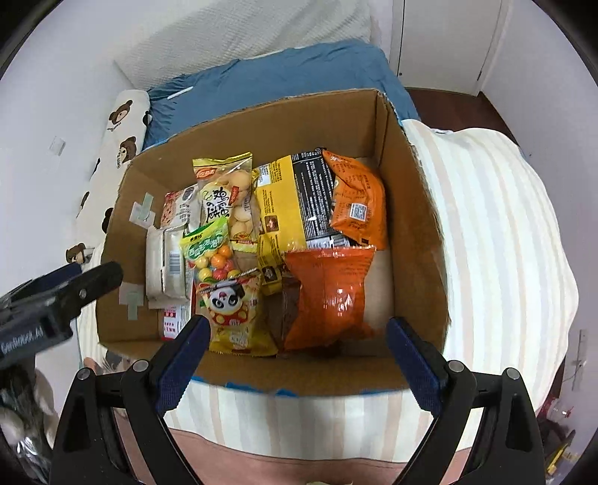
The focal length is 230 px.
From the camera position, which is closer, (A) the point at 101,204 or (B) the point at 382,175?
(B) the point at 382,175

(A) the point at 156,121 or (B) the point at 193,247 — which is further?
(A) the point at 156,121

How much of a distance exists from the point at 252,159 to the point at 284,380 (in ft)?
0.792

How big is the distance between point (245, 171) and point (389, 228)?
7.02 inches

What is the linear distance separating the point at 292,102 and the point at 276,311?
0.716 feet

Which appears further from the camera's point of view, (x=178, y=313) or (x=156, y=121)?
(x=156, y=121)

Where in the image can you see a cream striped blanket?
[497, 231]

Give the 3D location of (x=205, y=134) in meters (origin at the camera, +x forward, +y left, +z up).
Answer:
(0.227, 0.104, 0.132)

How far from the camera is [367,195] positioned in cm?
21.3

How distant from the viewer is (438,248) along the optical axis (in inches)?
5.13

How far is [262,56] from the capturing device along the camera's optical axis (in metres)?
0.984

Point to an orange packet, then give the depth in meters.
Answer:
[358,205], 0.211 meters

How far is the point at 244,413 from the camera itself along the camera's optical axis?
238mm

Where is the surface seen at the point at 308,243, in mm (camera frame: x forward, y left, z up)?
(224, -12, 6)

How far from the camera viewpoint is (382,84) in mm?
810

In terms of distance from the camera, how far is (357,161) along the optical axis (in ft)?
0.780

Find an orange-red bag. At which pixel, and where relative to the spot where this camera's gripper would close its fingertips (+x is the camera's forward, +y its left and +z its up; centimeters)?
(328, 294), offset (7.3, -2.7, -0.2)

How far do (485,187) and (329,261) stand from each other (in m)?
0.235

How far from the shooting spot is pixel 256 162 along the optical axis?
0.273m

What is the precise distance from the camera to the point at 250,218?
262 millimetres
